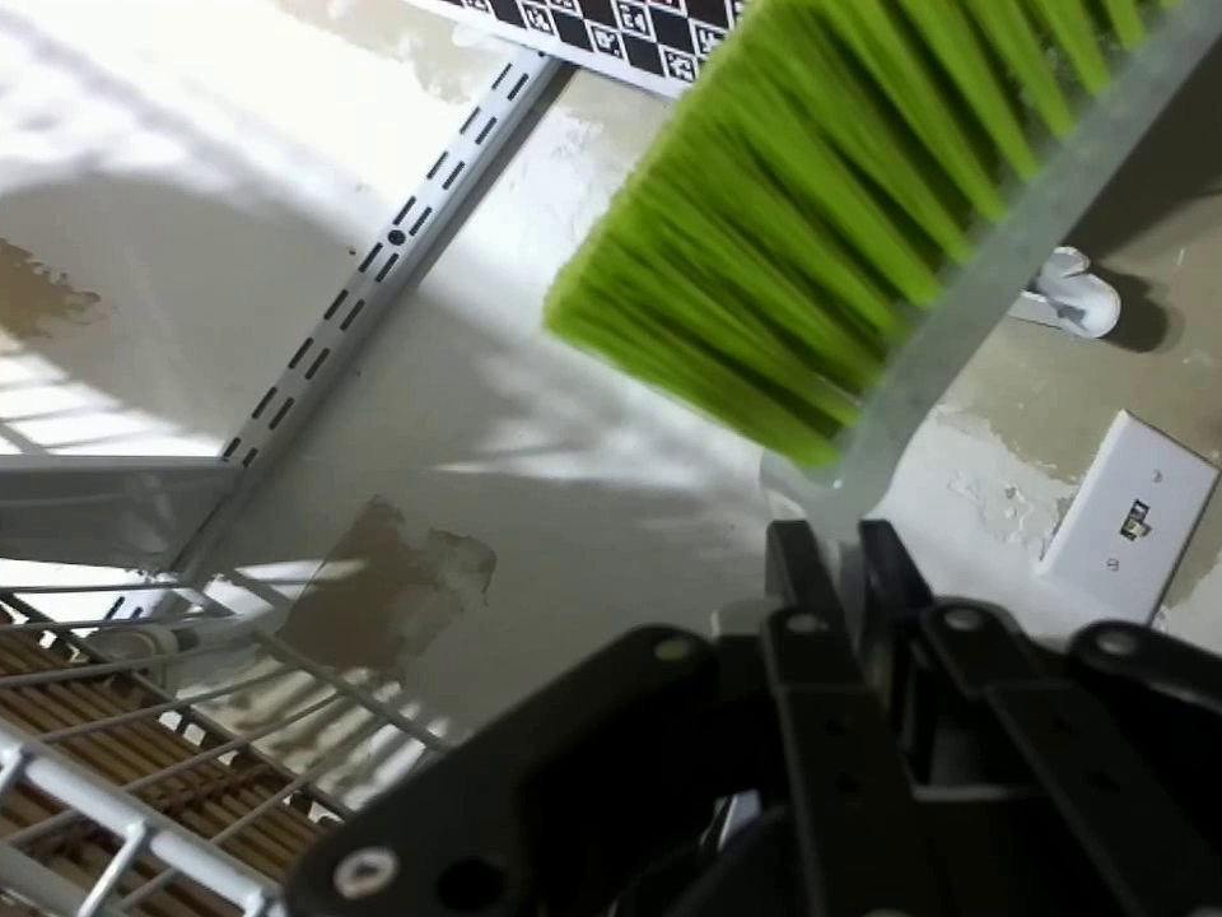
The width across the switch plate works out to 68 mm.
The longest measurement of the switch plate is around 114 mm.
